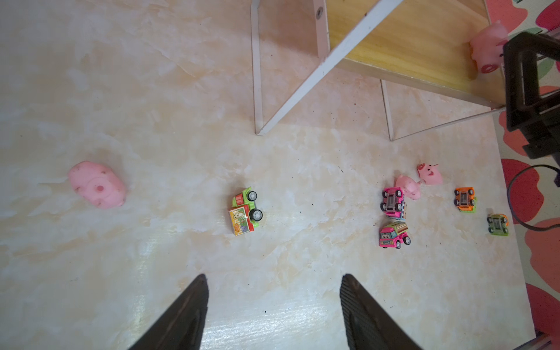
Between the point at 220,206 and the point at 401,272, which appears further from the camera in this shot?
the point at 401,272

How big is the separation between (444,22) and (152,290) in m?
0.422

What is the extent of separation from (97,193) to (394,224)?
412 millimetres

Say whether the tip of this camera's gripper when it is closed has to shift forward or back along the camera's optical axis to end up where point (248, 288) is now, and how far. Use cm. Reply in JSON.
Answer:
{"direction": "forward", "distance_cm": 15.1}

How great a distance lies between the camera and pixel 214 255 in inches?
9.35

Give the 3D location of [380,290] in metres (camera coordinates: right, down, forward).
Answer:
(0.173, 0.186, 0.325)

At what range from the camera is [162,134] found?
237 millimetres

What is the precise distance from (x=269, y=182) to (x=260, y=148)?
0.154ft

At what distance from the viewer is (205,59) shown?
27.4 cm

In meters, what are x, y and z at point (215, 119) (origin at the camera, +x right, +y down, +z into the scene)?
(-0.082, -0.066, 0.265)

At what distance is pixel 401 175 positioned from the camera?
1.214 ft

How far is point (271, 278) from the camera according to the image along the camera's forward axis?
10.20 inches

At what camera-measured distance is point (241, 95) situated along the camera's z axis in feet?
0.940

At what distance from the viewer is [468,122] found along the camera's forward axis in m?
0.534

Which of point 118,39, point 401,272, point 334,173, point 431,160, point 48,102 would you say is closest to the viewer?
point 48,102

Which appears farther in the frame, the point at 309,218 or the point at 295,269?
the point at 309,218

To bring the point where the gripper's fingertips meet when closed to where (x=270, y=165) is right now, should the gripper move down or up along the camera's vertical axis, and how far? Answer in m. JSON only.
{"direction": "up", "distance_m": 0.059}

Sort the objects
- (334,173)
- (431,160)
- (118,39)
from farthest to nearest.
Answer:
(431,160) → (334,173) → (118,39)

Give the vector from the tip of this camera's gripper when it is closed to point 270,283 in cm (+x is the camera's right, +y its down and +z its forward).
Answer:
(-0.7, 8.8, 16.2)

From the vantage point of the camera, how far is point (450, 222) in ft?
1.410

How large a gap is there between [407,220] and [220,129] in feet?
1.236

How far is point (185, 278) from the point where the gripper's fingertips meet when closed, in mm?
175

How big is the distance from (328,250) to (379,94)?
314 mm

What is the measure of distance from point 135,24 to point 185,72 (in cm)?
7.7

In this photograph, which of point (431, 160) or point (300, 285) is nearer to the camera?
point (300, 285)

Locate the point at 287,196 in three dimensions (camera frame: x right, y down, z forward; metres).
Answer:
(0.017, 0.034, 0.288)

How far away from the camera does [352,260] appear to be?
314mm
